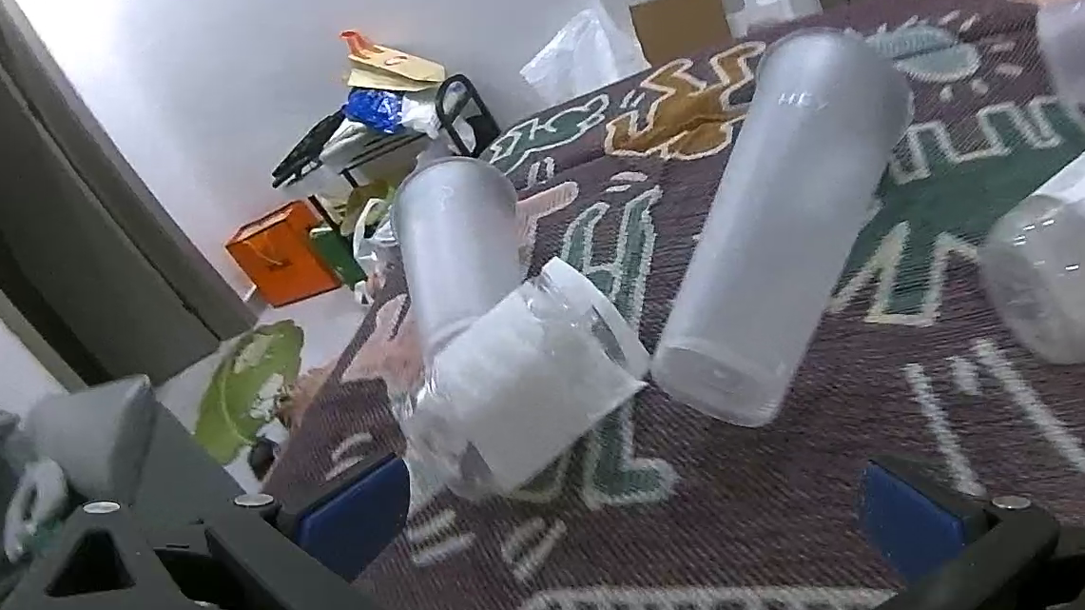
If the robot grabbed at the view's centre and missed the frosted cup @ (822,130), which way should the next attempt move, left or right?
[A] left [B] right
[B]

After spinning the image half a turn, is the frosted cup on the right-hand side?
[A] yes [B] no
[B]

